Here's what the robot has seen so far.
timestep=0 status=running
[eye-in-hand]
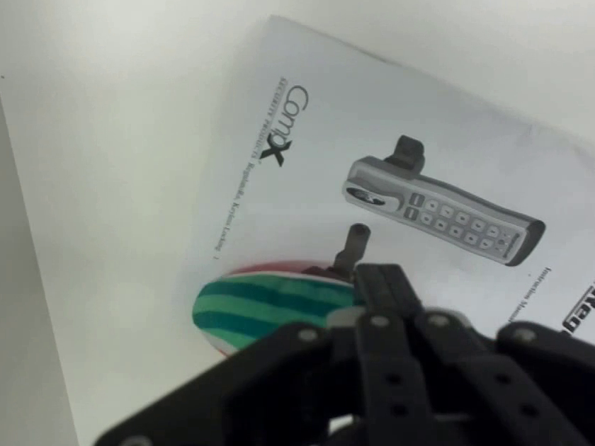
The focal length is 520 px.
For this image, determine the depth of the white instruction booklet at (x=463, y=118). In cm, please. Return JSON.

{"answer_cm": 23.3}

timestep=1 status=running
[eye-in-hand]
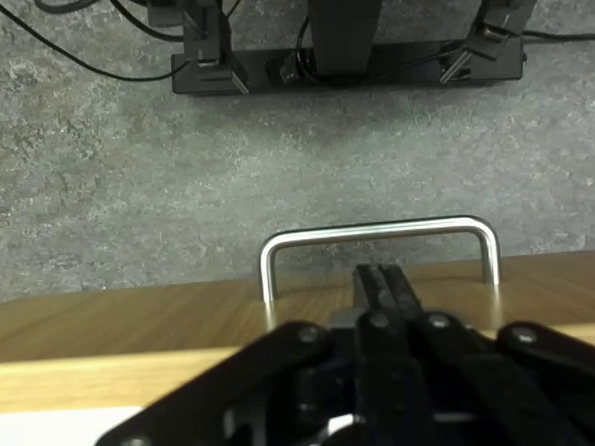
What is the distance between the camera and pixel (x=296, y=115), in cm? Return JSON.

{"answer_cm": 100.4}

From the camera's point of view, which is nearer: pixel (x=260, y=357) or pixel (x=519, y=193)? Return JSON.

{"answer": "pixel (x=260, y=357)"}

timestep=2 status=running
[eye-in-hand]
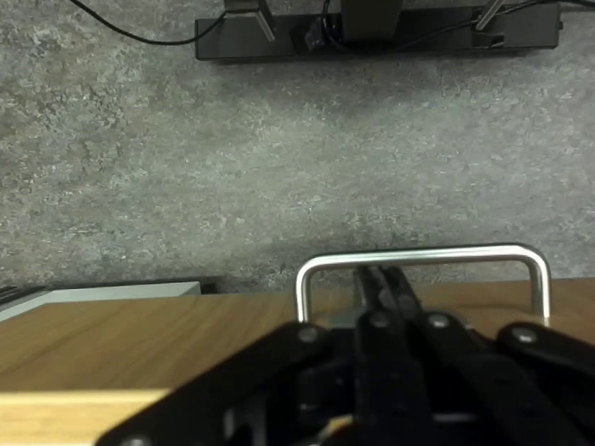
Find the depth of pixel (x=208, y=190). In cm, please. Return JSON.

{"answer_cm": 102.2}

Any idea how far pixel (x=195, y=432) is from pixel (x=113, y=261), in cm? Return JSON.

{"answer_cm": 103.0}

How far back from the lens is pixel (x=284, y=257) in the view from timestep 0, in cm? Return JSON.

{"answer_cm": 26.0}

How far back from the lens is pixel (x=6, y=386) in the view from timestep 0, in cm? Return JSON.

{"answer_cm": 24.2}

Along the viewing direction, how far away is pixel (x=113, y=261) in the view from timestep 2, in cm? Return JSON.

{"answer_cm": 105.4}

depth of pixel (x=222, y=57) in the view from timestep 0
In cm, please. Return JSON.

{"answer_cm": 22.8}

